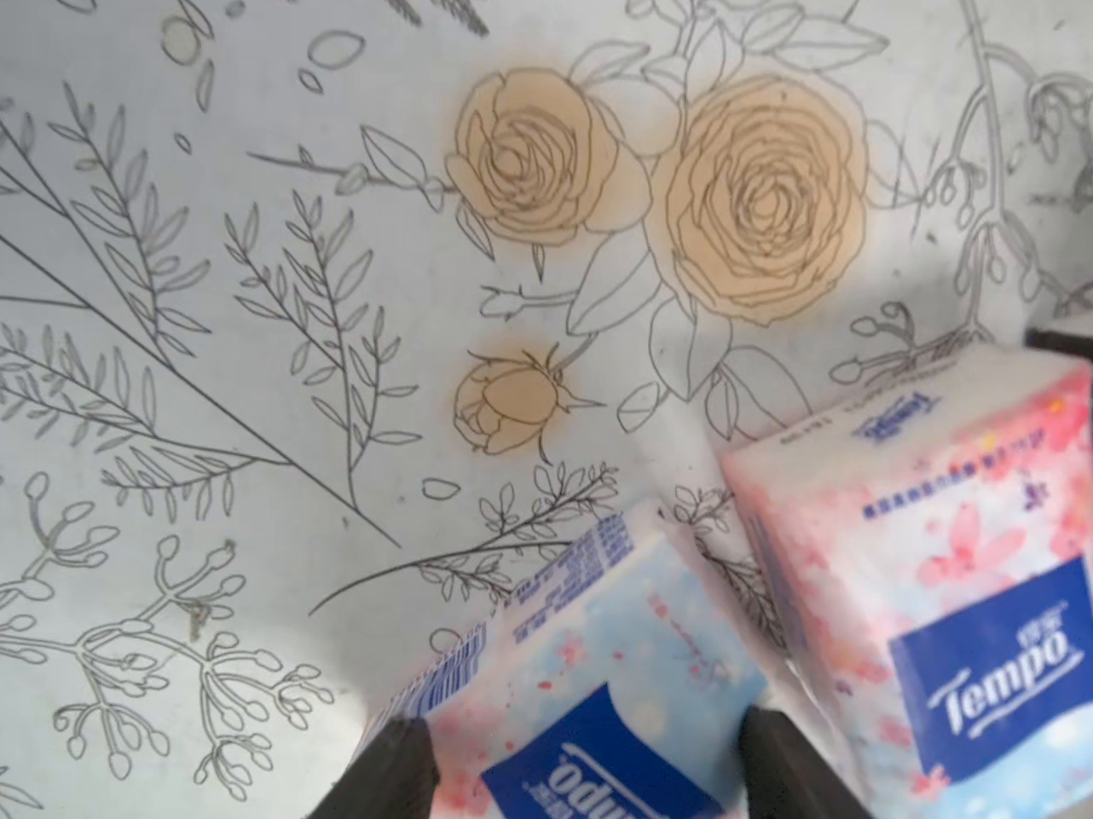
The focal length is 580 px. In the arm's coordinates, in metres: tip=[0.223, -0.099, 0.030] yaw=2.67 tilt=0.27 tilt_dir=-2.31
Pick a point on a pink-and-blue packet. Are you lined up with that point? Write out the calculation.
Pink-and-blue packet: pixel (598, 694)
Where the gripper would land: (576, 737)
Offset right in the picture ≈ 0.003 m
Offset up in the picture ≈ 0.012 m
Picture right, in the arm's axes = (cos(yaw), sin(yaw)) = (cos(2.67), sin(2.67)) = (-0.891, 0.454)
Picture up, in the arm's axes = (-sin(yaw), cos(yaw)) = (-0.454, -0.891)
Move = offset right × picture right + offset up × picture up = 0.003 × (-0.891, 0.454) + 0.012 × (-0.454, -0.891) = (-0.008, -0.009) m
Target = tip + move = (0.223, -0.099) + (-0.008, -0.009) = (0.215, -0.108) m
Distance to move = √((-0.008)² + (-0.009)²) = 0.012 m
Lined up (within 0.02 m)? 0.012 < 0.02, so yes
